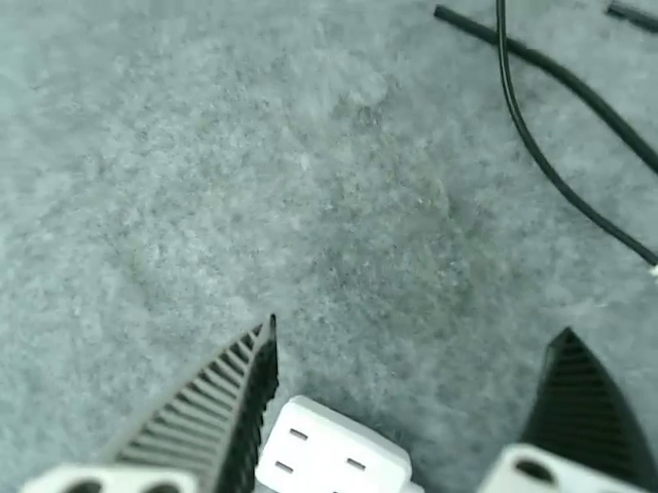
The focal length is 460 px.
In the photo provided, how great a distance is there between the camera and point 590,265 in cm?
17.8

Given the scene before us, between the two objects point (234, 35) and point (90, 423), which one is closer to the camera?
point (90, 423)

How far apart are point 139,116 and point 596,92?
0.20m

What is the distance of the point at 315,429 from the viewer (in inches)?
6.37

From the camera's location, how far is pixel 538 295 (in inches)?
7.03

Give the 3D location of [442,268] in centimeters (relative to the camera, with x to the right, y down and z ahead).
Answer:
(4.6, 0.8, 18.5)

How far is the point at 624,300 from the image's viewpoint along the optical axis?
17.4cm

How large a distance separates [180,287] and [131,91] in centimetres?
9.8

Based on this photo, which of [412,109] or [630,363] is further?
[412,109]

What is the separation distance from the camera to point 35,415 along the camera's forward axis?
0.650 feet

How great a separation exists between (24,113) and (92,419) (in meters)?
0.15

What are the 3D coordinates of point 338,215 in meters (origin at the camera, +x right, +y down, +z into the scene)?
(0.005, -0.014, 0.195)

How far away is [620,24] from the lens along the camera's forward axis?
193 mm

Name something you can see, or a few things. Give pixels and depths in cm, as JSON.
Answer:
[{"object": "white two-slot outlet socket", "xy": [331, 462], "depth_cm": 15.9}]

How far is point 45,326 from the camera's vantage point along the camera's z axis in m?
0.20

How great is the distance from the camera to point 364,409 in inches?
7.08

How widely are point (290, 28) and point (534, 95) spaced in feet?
0.36

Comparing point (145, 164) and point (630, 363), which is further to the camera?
point (145, 164)
